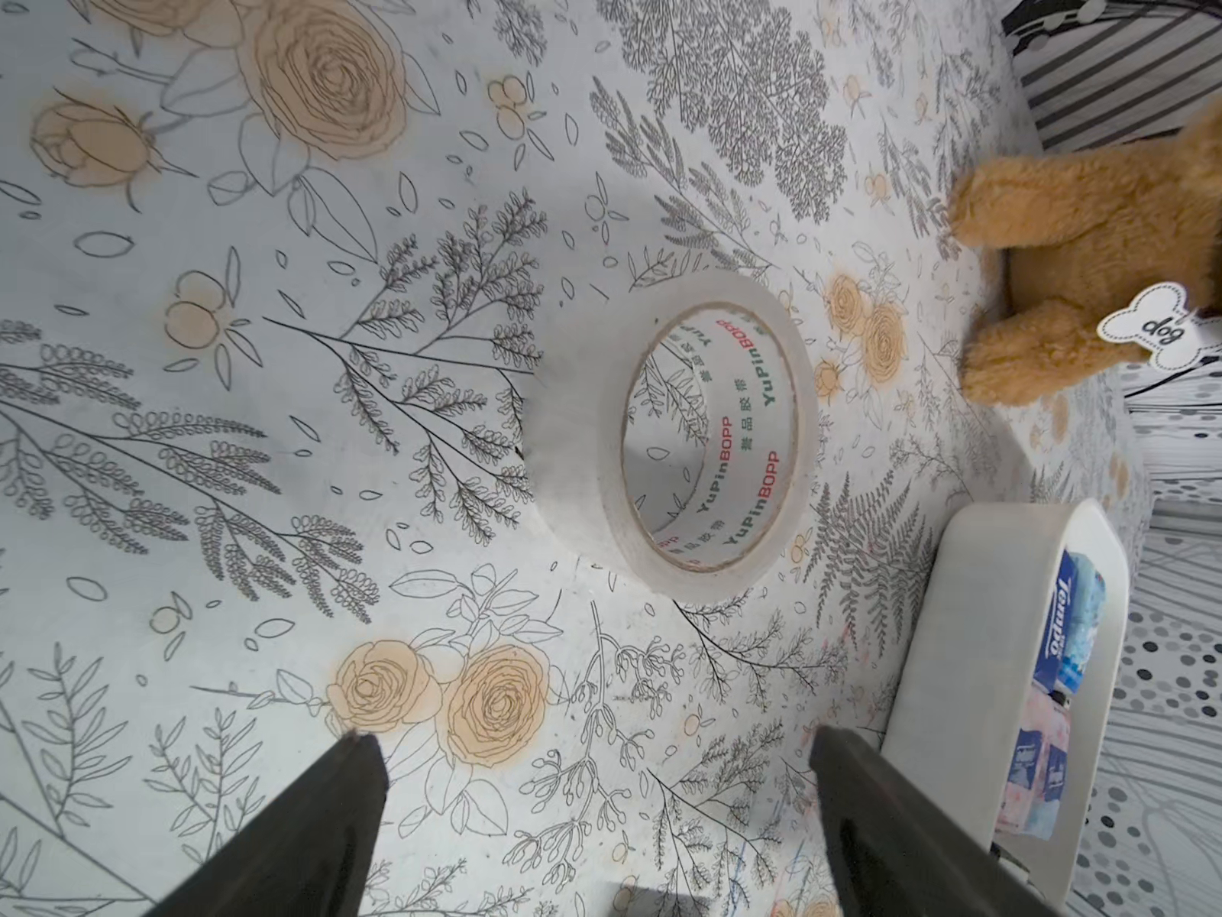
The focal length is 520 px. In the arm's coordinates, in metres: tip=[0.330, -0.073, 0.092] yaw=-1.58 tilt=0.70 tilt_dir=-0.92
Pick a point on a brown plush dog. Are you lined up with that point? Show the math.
Brown plush dog: at (1095, 199)
Going straight down, the gripper lands at: (442, 616)
Offset right in the image ≈ 0.342 m
Offset up in the image ≈ 0.172 m
Image right, in the arm's axes = (cos(yaw), sin(yaw)) = (cos(-1.58), sin(-1.58)) = (-0.009, -1.000)
Image up, in the arm's axes = (-sin(yaw), cos(yaw)) = (1.000, -0.009)
Move = offset right × image right + offset up × image up = 0.342 × (-0.009, -1.000) + 0.172 × (1.000, -0.009) = (0.169, -0.344) m
Goal = tip + move = (0.330, -0.073) + (0.169, -0.344) = (0.499, -0.417) m
Distance to move = √(0.169² + (-0.344)²) = 0.383 m
Lined up (within 0.02 m)? 0.383 ≥ 0.02, so no
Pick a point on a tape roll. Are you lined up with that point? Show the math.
Tape roll: at (759, 374)
Going straight down, the gripper lands at: (442, 616)
Offset right in the image ≈ 0.107 m
Offset up in the image ≈ 0.074 m
Image right, in the arm's axes = (cos(yaw), sin(yaw)) = (cos(-1.58), sin(-1.58)) = (-0.009, -1.000)
Image up, in the arm's axes = (-sin(yaw), cos(yaw)) = (1.000, -0.009)
Move = offset right × image right + offset up × image up = 0.107 × (-0.009, -1.000) + 0.074 × (1.000, -0.009) = (0.073, -0.108) m
Goal = tip + move = (0.330, -0.073) + (0.073, -0.108) = (0.403, -0.181) m
Distance to move = √(0.073² + (-0.108)²) = 0.130 m
Lined up (within 0.02 m)? 0.130 ≥ 0.02, so no
